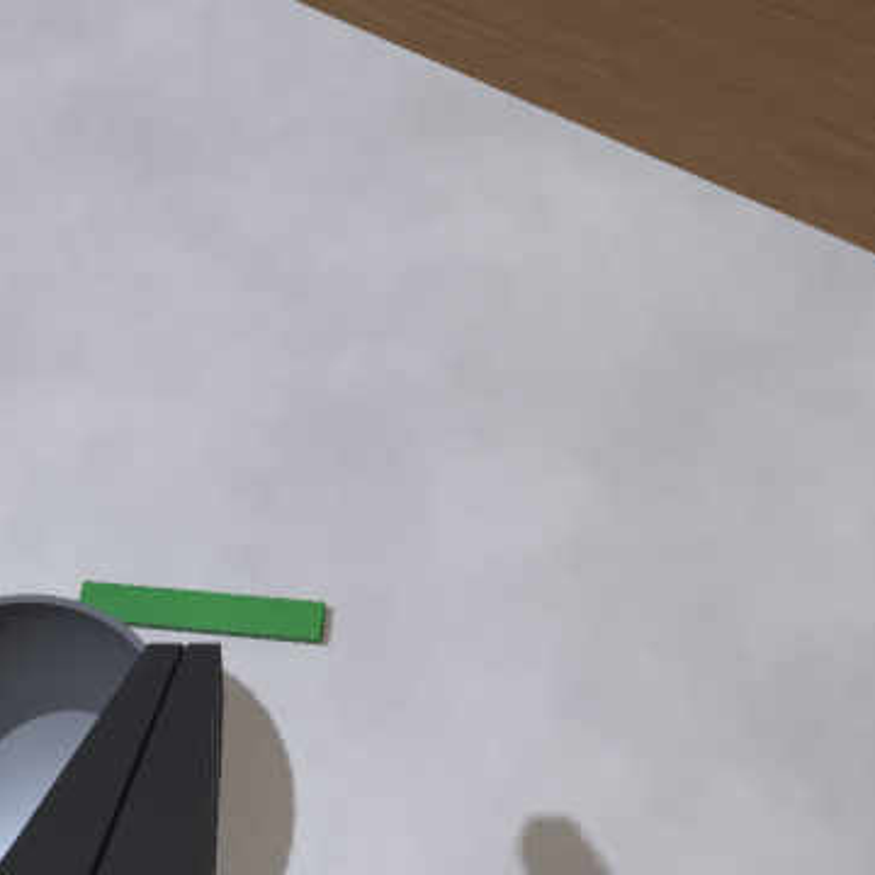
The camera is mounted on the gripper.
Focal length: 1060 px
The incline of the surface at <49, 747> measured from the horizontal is 0°.
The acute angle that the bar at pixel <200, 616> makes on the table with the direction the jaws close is 8°.
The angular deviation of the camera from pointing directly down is 28°.
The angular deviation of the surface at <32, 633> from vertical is 17°.
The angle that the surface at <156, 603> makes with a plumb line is 90°.
